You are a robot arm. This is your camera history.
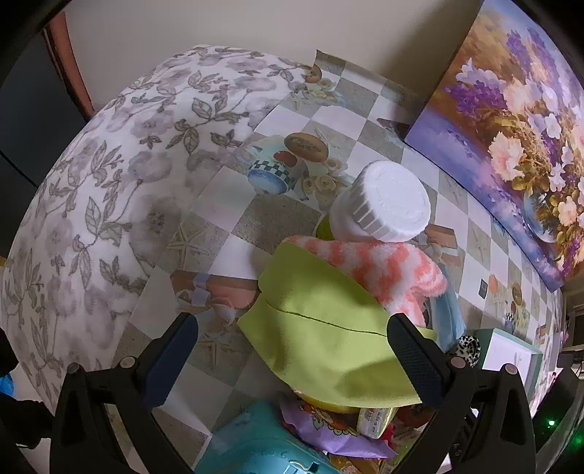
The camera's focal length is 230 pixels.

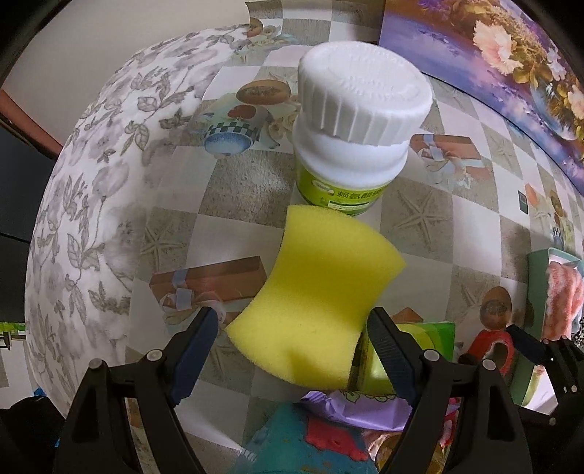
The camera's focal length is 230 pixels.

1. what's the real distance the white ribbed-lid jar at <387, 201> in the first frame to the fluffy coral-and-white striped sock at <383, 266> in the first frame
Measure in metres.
0.036
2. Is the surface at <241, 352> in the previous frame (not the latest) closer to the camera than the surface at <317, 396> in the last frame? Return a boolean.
false
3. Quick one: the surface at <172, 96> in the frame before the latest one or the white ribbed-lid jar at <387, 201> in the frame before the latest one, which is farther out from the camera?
surface at <172, 96> in the frame before the latest one
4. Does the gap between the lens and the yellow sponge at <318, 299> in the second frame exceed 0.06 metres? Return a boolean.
true
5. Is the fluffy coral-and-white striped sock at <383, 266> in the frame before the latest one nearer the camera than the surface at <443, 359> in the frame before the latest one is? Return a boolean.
false
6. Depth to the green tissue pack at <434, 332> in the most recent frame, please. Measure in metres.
0.113
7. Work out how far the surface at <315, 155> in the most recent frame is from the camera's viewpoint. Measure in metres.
0.090
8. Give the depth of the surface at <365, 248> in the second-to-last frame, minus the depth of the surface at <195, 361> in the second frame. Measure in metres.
0.042
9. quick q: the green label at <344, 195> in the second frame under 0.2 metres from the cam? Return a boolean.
true
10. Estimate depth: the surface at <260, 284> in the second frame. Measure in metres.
0.148
